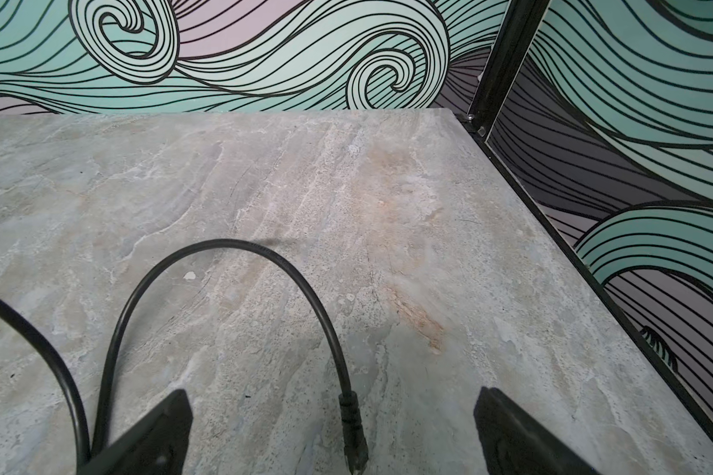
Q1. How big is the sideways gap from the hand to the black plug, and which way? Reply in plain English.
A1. In the left-right direction, the black plug is displaced from the claw by 1.2 cm to the right.

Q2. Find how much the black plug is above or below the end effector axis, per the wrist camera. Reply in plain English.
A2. In the gripper's frame, the black plug's up/down displacement from the approach line is 6.4 cm down.

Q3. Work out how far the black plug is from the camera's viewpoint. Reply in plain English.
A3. From the lens, the black plug is about 13.8 cm away.

